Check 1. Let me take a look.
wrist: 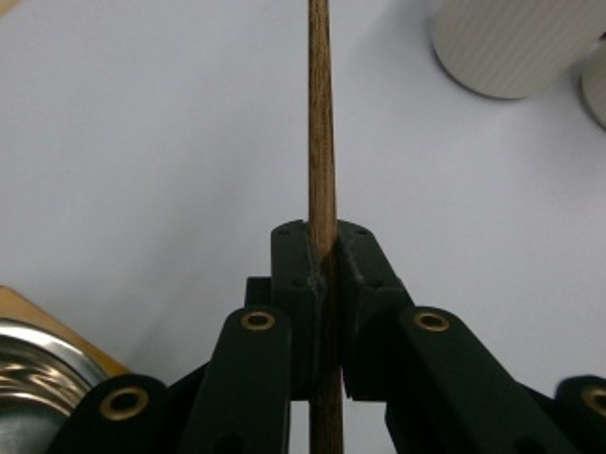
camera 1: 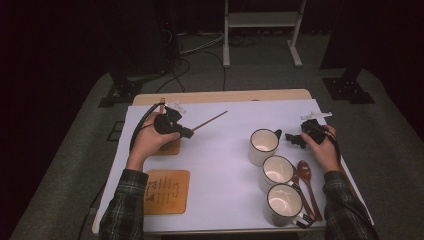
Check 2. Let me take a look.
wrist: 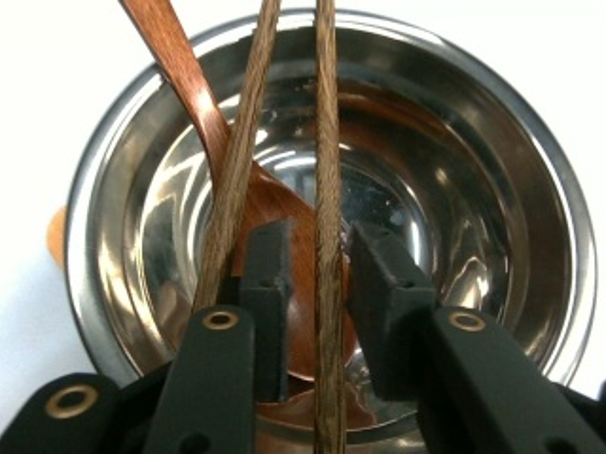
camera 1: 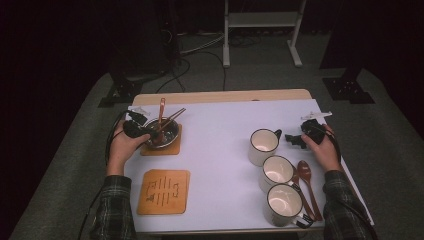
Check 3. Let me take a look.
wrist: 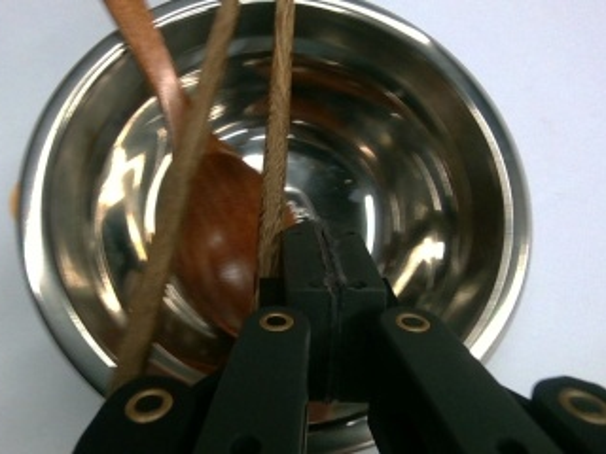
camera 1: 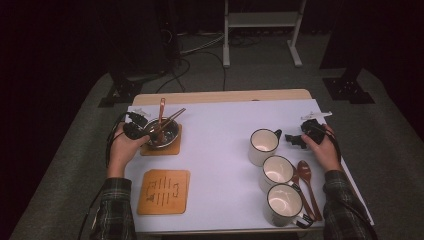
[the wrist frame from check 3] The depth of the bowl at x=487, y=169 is 12.4cm.
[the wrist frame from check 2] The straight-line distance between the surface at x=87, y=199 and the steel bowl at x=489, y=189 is 11.7cm.
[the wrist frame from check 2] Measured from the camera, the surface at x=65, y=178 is 15.7cm away.
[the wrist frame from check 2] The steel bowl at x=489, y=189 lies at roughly 13.1cm from the camera.
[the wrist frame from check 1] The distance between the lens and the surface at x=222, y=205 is 21.8cm.
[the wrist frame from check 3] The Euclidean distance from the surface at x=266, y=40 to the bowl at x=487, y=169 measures 8.2cm.
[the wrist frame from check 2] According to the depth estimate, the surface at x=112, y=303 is 9.9cm from the camera.
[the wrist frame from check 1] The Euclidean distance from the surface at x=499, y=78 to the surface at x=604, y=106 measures 7.3cm.
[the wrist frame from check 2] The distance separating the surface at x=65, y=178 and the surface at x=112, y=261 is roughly 7.4cm.
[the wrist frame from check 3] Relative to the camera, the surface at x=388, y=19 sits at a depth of 13.3cm.
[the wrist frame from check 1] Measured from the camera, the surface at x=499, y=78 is 25.0cm away.
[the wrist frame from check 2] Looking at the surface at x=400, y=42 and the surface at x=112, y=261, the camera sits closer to the surface at x=112, y=261.
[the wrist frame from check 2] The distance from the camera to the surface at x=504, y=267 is 12.4cm.
